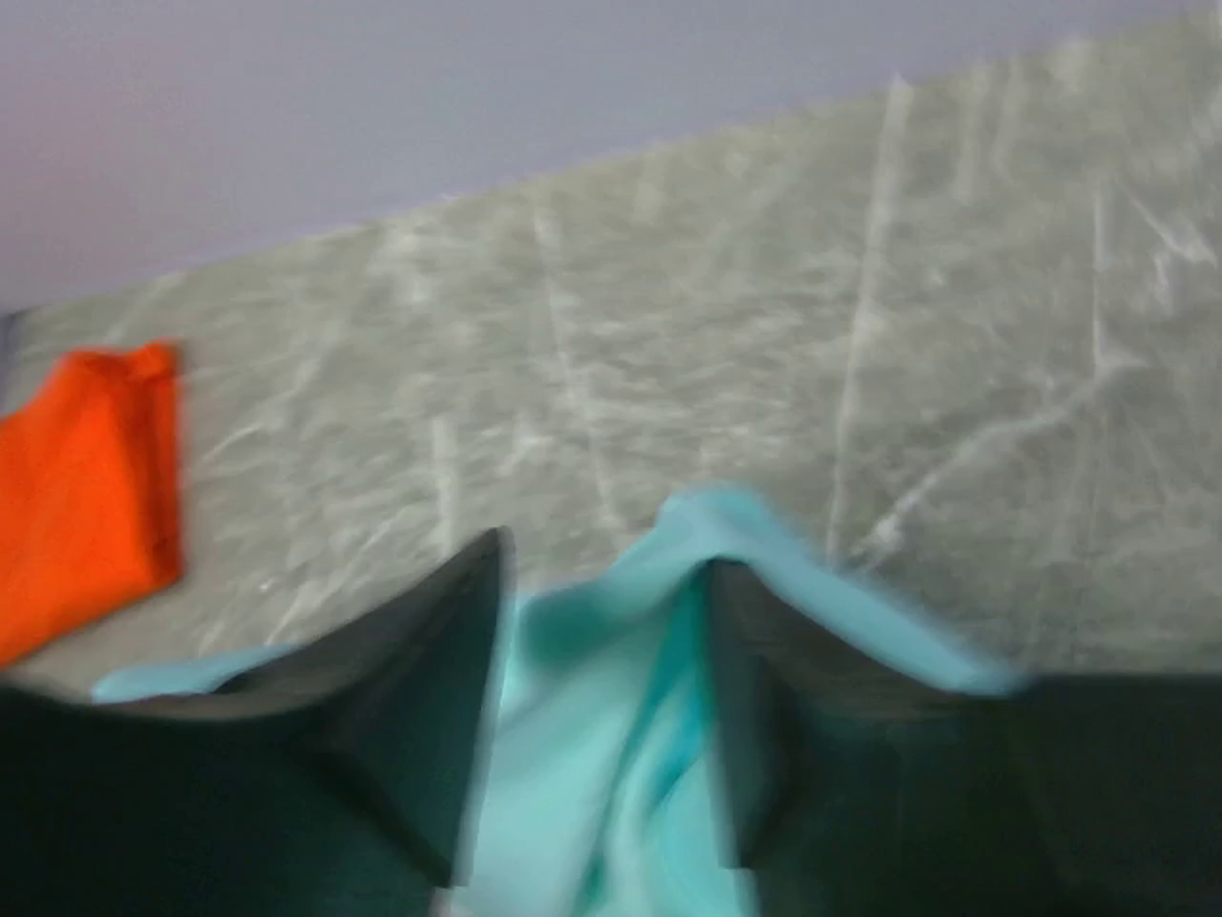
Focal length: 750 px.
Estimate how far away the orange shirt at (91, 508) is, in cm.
55.9
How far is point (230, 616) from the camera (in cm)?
52.1
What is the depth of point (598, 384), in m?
0.46
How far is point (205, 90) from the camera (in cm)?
44.9
